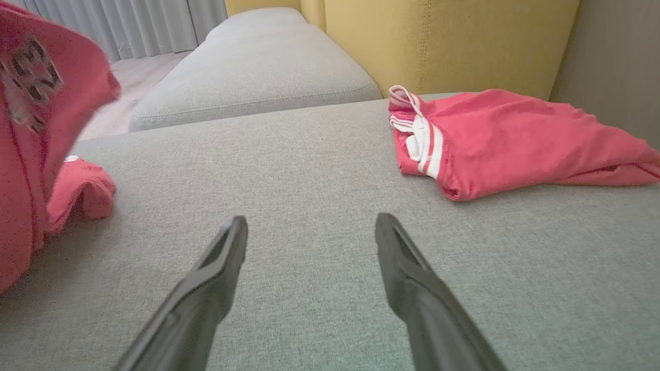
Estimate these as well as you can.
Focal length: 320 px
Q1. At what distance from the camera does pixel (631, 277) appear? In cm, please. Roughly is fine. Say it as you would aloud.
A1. Twenty centimetres

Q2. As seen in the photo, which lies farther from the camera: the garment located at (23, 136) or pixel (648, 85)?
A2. Pixel (648, 85)

